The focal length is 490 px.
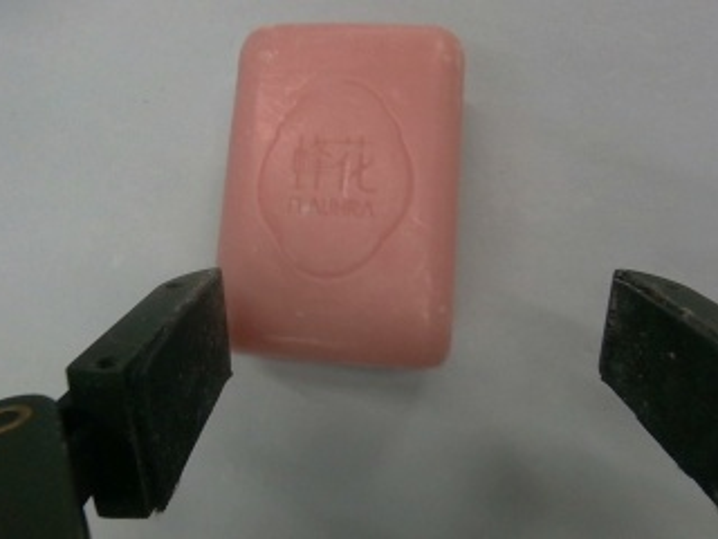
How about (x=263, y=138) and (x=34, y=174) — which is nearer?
(x=263, y=138)

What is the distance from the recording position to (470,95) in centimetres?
12.9

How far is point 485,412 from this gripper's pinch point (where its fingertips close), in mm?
34

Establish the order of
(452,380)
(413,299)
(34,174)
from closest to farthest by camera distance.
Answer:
(413,299) < (452,380) < (34,174)

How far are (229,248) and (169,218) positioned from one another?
38mm

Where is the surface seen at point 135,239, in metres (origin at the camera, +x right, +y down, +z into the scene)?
(-0.062, -0.008, 0.138)

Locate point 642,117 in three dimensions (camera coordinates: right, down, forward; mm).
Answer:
(73, -39, 122)

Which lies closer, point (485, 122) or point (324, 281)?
point (324, 281)

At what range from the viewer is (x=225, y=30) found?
0.467ft

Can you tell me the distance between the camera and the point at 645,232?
0.387ft

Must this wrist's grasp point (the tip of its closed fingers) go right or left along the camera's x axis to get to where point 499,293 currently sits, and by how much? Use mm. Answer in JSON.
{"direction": "right", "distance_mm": 22}

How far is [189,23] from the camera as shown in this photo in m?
0.144

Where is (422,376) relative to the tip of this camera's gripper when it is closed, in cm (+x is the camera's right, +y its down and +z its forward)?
(0.3, 2.0, 0.9)

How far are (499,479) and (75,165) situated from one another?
144 millimetres

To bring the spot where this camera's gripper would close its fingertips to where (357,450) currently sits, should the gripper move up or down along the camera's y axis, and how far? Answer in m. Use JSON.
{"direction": "down", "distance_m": 0.039}

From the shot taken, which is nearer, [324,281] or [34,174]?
[324,281]

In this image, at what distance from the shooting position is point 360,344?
10.2 cm

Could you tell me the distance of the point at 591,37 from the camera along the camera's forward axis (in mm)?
126

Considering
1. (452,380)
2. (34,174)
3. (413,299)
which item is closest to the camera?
(413,299)

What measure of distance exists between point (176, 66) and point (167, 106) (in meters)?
0.013

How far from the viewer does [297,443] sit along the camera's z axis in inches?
4.88

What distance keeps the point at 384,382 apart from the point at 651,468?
6.6 centimetres

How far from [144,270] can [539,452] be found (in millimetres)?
113

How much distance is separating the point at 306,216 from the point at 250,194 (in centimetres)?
1.4

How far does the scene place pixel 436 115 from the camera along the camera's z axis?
0.103 meters

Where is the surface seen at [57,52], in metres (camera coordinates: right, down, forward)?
(-0.091, -0.066, 0.150)

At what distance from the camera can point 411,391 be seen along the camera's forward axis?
12.1 cm
